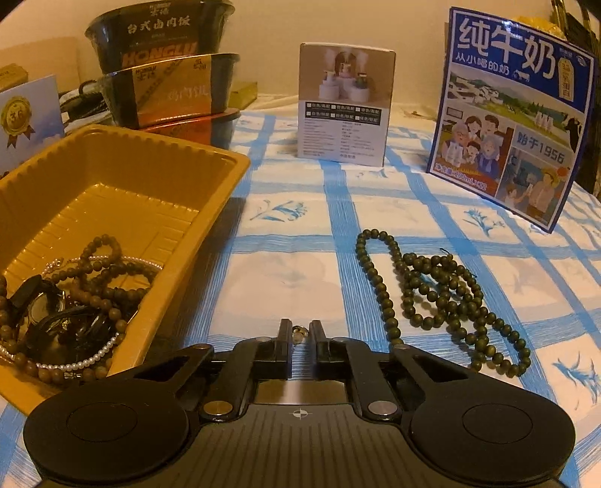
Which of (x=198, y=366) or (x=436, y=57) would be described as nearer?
(x=198, y=366)

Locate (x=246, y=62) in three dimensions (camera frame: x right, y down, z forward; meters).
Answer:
(-0.225, -0.825, 0.948)

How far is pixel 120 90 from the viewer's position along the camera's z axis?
9.80 inches

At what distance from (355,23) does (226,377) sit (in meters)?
1.284

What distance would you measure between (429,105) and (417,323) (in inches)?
49.34

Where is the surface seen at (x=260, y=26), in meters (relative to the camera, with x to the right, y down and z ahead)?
(-0.161, -0.952, 0.845)

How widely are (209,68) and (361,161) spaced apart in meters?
0.259

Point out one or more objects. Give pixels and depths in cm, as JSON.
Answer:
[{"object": "bench", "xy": [285, 240], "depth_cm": 24.6}]

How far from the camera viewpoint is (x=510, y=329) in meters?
0.158

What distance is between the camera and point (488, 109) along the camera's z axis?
0.931ft

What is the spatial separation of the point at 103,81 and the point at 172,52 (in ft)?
0.328

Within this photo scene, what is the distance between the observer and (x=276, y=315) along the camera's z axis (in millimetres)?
181

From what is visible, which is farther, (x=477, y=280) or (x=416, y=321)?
(x=477, y=280)

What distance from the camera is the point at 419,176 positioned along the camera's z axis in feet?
1.250

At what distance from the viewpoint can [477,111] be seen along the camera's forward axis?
0.976 ft

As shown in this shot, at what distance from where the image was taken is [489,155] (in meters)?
0.316

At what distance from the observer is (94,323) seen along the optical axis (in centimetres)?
12.9

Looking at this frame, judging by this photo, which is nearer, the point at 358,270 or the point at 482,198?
the point at 358,270
